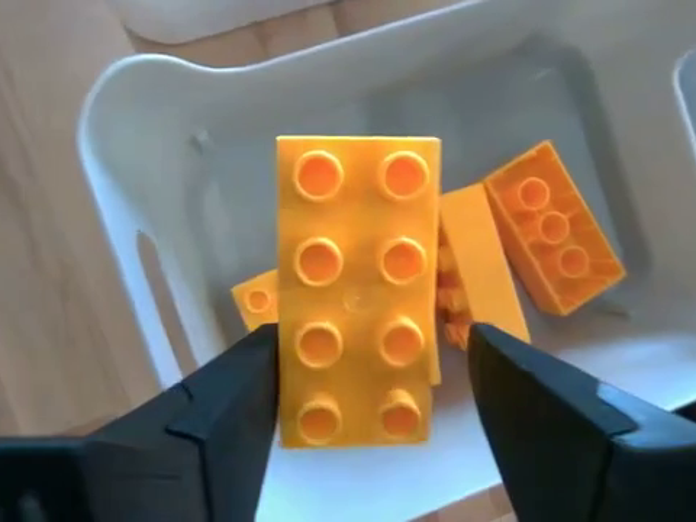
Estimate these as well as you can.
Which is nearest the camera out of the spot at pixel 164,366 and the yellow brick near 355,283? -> yellow brick near 355,283
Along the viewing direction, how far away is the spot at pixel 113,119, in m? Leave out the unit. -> 0.125
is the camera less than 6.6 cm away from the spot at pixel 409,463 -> nope
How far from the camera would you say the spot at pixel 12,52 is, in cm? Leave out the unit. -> 18.6
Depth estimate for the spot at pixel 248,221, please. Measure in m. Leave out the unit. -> 0.201
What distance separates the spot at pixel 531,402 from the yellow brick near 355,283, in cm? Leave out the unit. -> 3.8
